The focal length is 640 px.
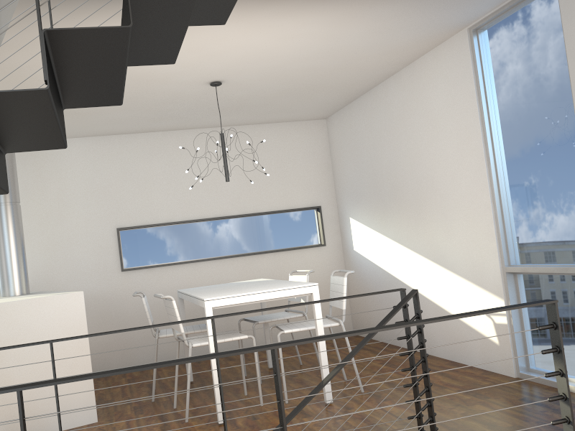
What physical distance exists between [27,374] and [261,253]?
2810mm

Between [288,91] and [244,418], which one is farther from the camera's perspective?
[288,91]

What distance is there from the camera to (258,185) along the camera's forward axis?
6287mm

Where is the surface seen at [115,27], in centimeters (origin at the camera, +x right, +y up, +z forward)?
(-49, 53, 179)

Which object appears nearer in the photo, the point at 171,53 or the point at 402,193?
the point at 171,53

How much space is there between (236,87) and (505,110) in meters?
1.95

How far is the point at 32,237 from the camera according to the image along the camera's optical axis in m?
5.66

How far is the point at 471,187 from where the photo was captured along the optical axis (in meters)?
4.20

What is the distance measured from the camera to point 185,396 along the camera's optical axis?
4470 mm

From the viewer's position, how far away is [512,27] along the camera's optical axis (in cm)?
376

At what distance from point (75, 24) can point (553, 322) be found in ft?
8.29

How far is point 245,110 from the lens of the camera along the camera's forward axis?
221 inches

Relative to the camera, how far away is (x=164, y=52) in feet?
8.47

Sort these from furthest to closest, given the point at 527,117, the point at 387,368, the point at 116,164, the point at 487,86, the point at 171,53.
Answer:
the point at 116,164 > the point at 387,368 > the point at 487,86 > the point at 527,117 > the point at 171,53

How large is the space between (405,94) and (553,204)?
168 centimetres

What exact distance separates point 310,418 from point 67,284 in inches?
120

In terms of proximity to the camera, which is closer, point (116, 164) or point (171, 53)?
point (171, 53)

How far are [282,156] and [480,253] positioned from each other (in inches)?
106

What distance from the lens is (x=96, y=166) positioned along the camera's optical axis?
19.2 feet

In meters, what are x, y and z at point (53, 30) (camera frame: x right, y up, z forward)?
(-0.65, 0.52, 1.75)

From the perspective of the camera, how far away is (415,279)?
5.06 m

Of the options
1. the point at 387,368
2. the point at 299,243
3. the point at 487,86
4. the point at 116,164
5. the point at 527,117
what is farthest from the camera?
the point at 299,243

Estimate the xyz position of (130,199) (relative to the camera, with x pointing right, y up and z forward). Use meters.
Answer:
(-1.48, 0.15, 5.93)
